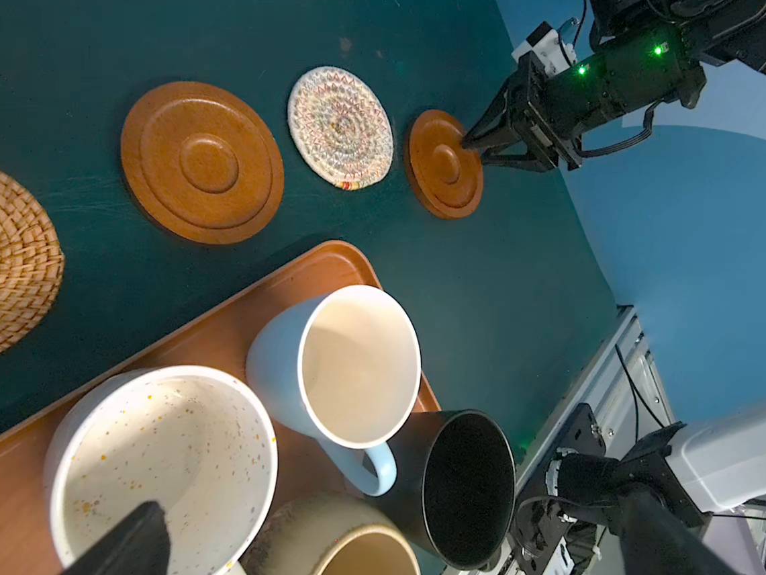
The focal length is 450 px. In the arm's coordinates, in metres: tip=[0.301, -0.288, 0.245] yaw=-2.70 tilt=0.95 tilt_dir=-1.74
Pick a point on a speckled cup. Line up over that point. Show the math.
Speckled cup: pixel (168, 437)
Where the gripper would land: (149, 434)
Gap right in the image: about 0.010 m
Gap up in the image: about -0.002 m
Image right, in the arm's axes = (cos(yaw), sin(yaw)) = (cos(-2.70), sin(-2.70)) = (-0.904, -0.427)
Image up, in the arm's axes = (-sin(yaw), cos(yaw)) = (0.427, -0.904)
Move = gap right * image right + gap up * image up = 0.010 * (-0.904, -0.427) + (-0.002) * (0.427, -0.904) = (-0.010, -0.002) m
Goal = tip + move = (0.301, -0.288) + (-0.010, -0.002) = (0.291, -0.290) m
Length of the move = sqrt((-0.010)^2 + (-0.002)^2) = 0.010 m
Lined up to begin with (within 0.02 m)? 0.010 < 0.02, so yes
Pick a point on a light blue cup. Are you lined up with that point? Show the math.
Light blue cup: pixel (333, 361)
Where the gripper would land: (149, 434)
Gap right in the image: about 0.106 m
Gap up in the image: about 0.039 m
Image right, in the arm's axes = (cos(yaw), sin(yaw)) = (cos(-2.70), sin(-2.70)) = (-0.904, -0.427)
Image up, in the arm's axes = (-sin(yaw), cos(yaw)) = (0.427, -0.904)
Move = gap right * image right + gap up * image up = 0.106 * (-0.904, -0.427) + 0.039 * (0.427, -0.904) = (-0.079, -0.081) m
Goal = tip + move = (0.301, -0.288) + (-0.079, -0.081) = (0.222, -0.369) m
Length of the move = sqrt((-0.079)^2 + (-0.081)^2) = 0.113 m
Lined up (within 0.02 m)? 0.113 >= 0.02, so no
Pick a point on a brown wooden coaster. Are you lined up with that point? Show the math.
Brown wooden coaster: pixel (199, 146)
Where the gripper would land: (149, 434)
Gap right in the image: about 0.008 m
Gap up in the image: about 0.173 m
Image right, in the arm's axes = (cos(yaw), sin(yaw)) = (cos(-2.70), sin(-2.70)) = (-0.904, -0.427)
Image up, in the arm's axes = (-sin(yaw), cos(yaw)) = (0.427, -0.904)
Move = gap right * image right + gap up * image up = 0.008 * (-0.904, -0.427) + 0.173 * (0.427, -0.904) = (0.067, -0.160) m
Goal = tip + move = (0.301, -0.288) + (0.067, -0.160) = (0.368, -0.448) m
Length of the move = sqrt(0.067^2 + (-0.160)^2) = 0.173 m
Lined up (within 0.02 m)? 0.173 >= 0.02, so no
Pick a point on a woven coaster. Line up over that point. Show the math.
Woven coaster: pixel (338, 121)
Where the gripper would land: (149, 434)
Gap right in the image: about 0.117 m
Gap up in the image: about 0.230 m
Image right, in the arm's axes = (cos(yaw), sin(yaw)) = (cos(-2.70), sin(-2.70)) = (-0.904, -0.427)
Image up, in the arm's axes = (-sin(yaw), cos(yaw)) = (0.427, -0.904)
Move = gap right * image right + gap up * image up = 0.117 * (-0.904, -0.427) + 0.230 * (0.427, -0.904) = (-0.008, -0.258) m
Goal = tip + move = (0.301, -0.288) + (-0.008, -0.258) = (0.293, -0.546) m
Length of the move = sqrt((-0.008)^2 + (-0.258)^2) = 0.258 m
Lined up to begin with (within 0.02 m)? 0.258 >= 0.02, so no
